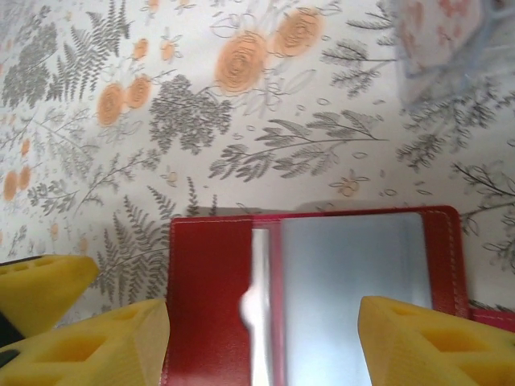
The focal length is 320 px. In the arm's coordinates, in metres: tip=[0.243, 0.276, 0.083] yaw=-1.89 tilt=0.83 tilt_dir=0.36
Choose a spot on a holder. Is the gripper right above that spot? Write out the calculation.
Holder: pixel (210, 298)
Going straight down, the gripper lands at: (345, 287)
Offset right in the image ~ -0.076 m
Offset up in the image ~ -0.009 m
Image right, in the arm's axes = (cos(yaw), sin(yaw)) = (cos(-1.89), sin(-1.89)) = (-0.314, -0.949)
Image up, in the arm's axes = (-sin(yaw), cos(yaw)) = (0.949, -0.314)
Move = offset right * image right + offset up * image up = -0.076 * (-0.314, -0.949) + (-0.009) * (0.949, -0.314) = (0.015, 0.075) m
Target = tip + move = (0.243, 0.276) + (0.015, 0.075) = (0.258, 0.351) m
Length of the move = sqrt(0.015**2 + 0.075**2) = 0.076 m
Lined up (within 0.02 m)? 0.076 >= 0.02, so no
